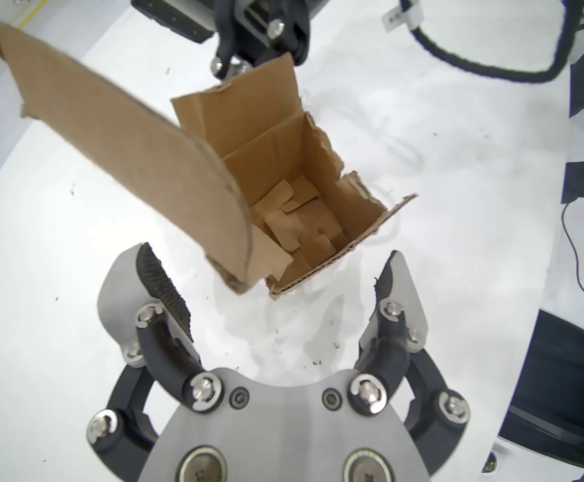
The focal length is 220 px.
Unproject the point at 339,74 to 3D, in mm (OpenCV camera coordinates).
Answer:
(62, -189, 234)

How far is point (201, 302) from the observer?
0.627 feet

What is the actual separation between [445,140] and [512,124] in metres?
0.084

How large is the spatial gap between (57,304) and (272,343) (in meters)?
0.210

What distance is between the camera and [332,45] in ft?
0.798

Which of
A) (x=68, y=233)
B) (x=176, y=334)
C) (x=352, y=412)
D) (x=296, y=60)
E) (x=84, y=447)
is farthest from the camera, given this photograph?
(x=68, y=233)

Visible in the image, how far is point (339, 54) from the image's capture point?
24.0 centimetres

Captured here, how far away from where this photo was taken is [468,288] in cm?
18.1

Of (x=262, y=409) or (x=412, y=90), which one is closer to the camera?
(x=262, y=409)

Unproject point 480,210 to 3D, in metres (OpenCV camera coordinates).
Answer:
(0.183, -0.033, 0.194)

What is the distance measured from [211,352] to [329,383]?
0.151 m

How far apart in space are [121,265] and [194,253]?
0.396 ft

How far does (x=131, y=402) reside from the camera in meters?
0.067

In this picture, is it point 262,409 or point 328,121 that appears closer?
point 262,409

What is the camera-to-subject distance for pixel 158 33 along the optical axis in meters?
0.263

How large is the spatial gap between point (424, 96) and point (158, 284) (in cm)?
29.9

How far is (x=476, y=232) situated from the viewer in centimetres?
19.0

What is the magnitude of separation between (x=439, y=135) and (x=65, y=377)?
0.424 metres

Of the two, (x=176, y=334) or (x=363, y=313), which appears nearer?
(x=176, y=334)

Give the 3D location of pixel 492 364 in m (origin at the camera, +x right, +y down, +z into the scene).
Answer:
(0.173, 0.099, 0.167)

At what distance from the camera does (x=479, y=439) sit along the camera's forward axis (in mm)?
156

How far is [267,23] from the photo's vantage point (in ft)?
0.330

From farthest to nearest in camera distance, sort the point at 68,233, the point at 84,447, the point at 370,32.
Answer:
1. the point at 370,32
2. the point at 68,233
3. the point at 84,447
